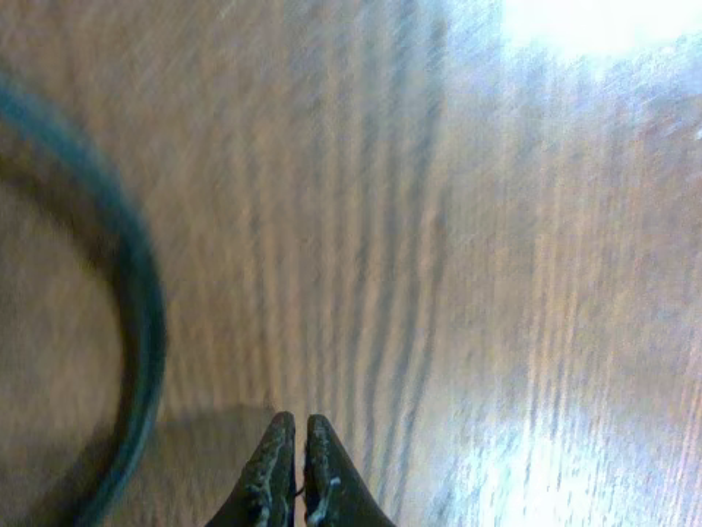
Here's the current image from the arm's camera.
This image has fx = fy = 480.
From where this photo was taken, how far away is the spot at (x=312, y=375)? (in cm) Reply in plain English.
The depth is 11 centimetres.
how far between the spot at (x=459, y=347) and the spot at (x=240, y=378)
(in cm) Reply in plain English.
It comes to 5 centimetres.
What's the range from the camera to the spot at (x=240, y=38)? (in cm) Reply in plain English.
Somewhere near 8 centimetres.
Is the spot at (x=240, y=378) less than 5.6 centimetres out from the lens? (yes/no)
no
Work out how far the spot at (x=459, y=347) is from the camera's viewpoint. (in cm) Reply in plain English.
It's roughly 11 centimetres from the lens.
